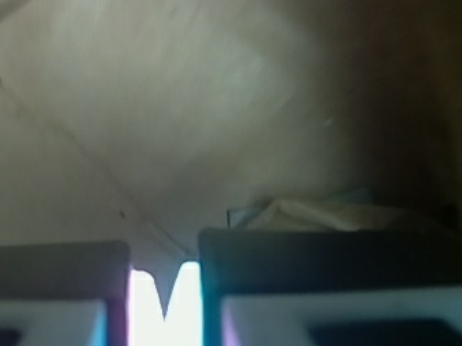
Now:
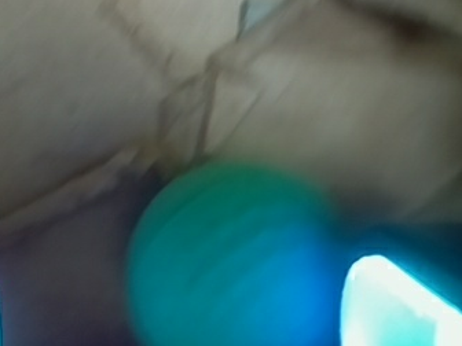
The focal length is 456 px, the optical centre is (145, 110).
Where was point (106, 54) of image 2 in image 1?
[144, 257]
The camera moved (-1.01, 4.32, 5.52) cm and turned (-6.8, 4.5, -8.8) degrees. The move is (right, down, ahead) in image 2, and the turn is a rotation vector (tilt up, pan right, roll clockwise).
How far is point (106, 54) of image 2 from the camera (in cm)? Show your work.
Match in image 1: (144, 257)
Lens distortion: small
Without the rotation = (144, 257) rotated by (6.8, -4.5, 8.8) degrees = (91, 195)
Shift in y = 195 − 54 = 141 px
Pixels from centre = 195 − 110 = 85 px
Depth = (focal length × move down − pixels from centre × move ahead) / shift = (456 × 4.32 − 85 × 5.52) / 141 = (1969.92 − 469.2) / 141 = 1500.72 / 141 = 10.6 cm
